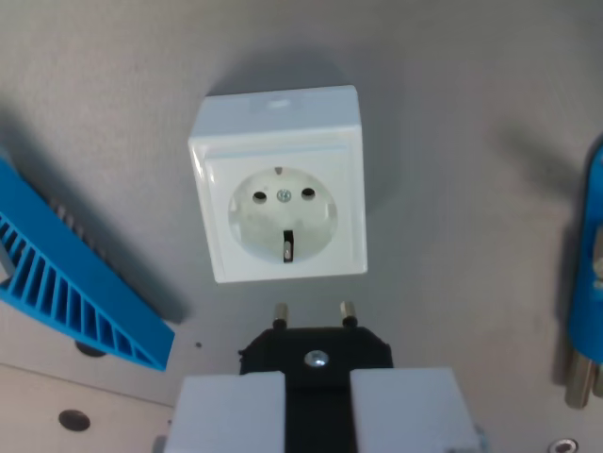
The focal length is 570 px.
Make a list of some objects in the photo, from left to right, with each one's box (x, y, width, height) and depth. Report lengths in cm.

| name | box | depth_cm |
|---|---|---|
| blue ribbed plastic part | [0, 159, 174, 211] | 24.3 |
| white power socket | [188, 86, 179, 196] | 21.1 |

